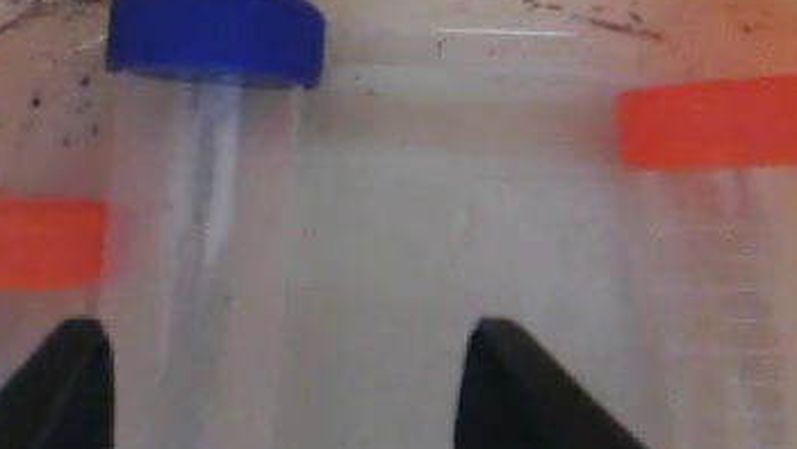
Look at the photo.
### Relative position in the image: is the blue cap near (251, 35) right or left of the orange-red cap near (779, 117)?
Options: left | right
left

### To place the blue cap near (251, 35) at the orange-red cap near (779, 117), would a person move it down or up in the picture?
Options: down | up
down

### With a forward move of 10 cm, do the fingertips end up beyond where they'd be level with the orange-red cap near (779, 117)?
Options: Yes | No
Yes

